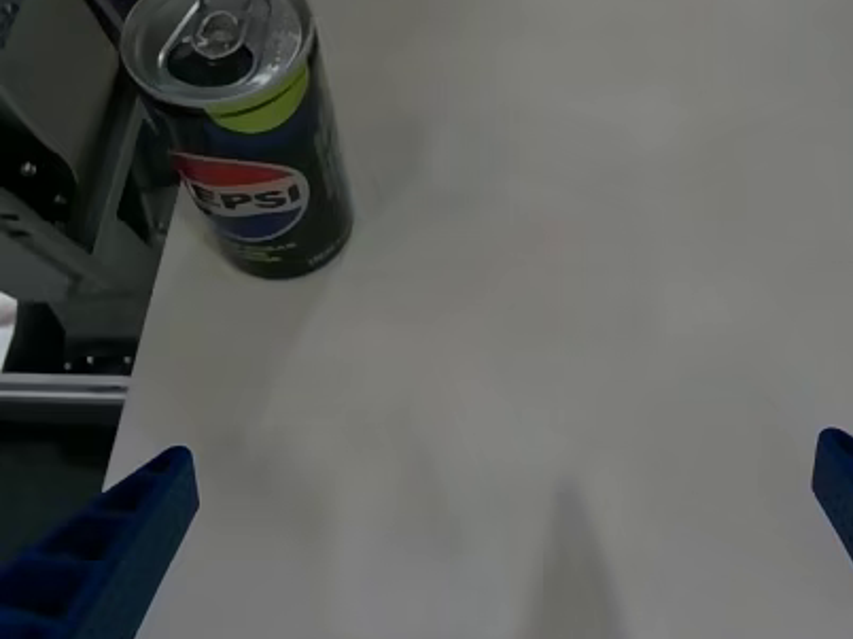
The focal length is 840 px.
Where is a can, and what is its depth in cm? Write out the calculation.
Location: (238, 85)
Edges: (173, 158), (323, 83)
Apparent span = √((323 − 173)² + (158 − 83)²) = 168 px
True span ≈ 4.7 cm
Depth = focal length × true span / apparent span = 840 × 4.7 / 168 = 23.5 cm
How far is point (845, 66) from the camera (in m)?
0.364
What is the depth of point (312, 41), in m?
0.226
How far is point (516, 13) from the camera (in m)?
0.371
